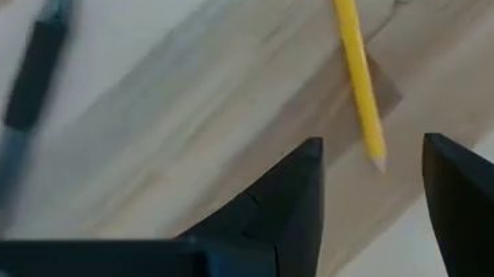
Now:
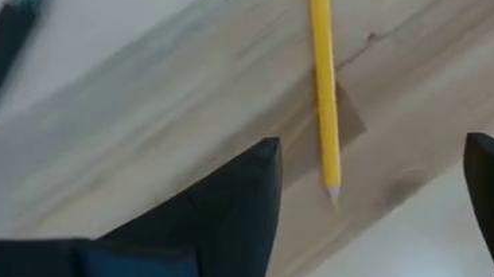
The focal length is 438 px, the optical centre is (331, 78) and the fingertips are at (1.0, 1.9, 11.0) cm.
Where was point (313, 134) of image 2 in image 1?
[351, 109]
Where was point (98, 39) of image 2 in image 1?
[128, 43]
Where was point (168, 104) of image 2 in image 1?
[206, 96]
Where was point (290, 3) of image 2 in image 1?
out of view
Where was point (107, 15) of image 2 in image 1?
[132, 18]
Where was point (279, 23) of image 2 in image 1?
[301, 2]
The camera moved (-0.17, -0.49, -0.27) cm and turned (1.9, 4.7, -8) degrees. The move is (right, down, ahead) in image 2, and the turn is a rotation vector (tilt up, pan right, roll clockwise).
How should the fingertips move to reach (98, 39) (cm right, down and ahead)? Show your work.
Match in image 1: (128, 43)
Lens distortion: small
Corrected for the turn = (128, 43) rotated by (-1.9, -4.7, 8) degrees = (90, 25)
Shift in y = 25 - 39 = -14 px
Pixels from centre = 25 - 78 = -53 px
Depth = (focal length × move down - pixels from centre × move ahead) / shift = (438 × (-0.49) - (-53) × (-0.27)) / (-14) = (-214.62 - 14.31) / (-14) = -228.93 / (-14) = 16.4 cm
Right of the camera = (x - centre x) × depth / focal length = (98 - 331) × 16.4 / 438 = -8.7 cm
Down from the camera = (y - centre y) × depth / focal length = (39 - 78) × 16.4 / 438 = -1.5 cm
From the fingertips = (right, down, depth) - fingertips = (-8.7, -1.5, 16.4) - (1.0, 1.9, 11.0) = (-9.7, -3.4, 5.4) cm
If I closed now, would that point be between the fingertips? no
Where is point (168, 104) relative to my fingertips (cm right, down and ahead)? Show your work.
Match in image 1: (206, 96)
Lens distortion: small
Corrected for the turn = (206, 96) rotated by (-1.9, -4.7, 8) degrees = (164, 91)
Shift in y = 91 - 104 = -13 px
Pixels from centre = 91 - 78 = 13 px
Depth = (focal length × move down - pixels from centre × move ahead) / shift = (438 × (-0.49) - 13 × (-0.27)) / (-13) = (-214.62 - (-3.51)) / (-13) = -211.11 / (-13) = 16.2 cm
Right of the camera = (x - centre x) × depth / focal length = (168 - 331) × 16.2 / 438 = -6.0 cm
Down from the camera = (y - centre y) × depth / focal length = (104 - 78) × 16.2 / 438 = 1.0 cm
From the fingertips = (right, down, depth) - fingertips = (-6.0, 1.0, 16.2) - (1.0, 1.9, 11.0) = (-7.0, -0.9, 5.2) cm
If I closed now, would that point be between the fingertips? no
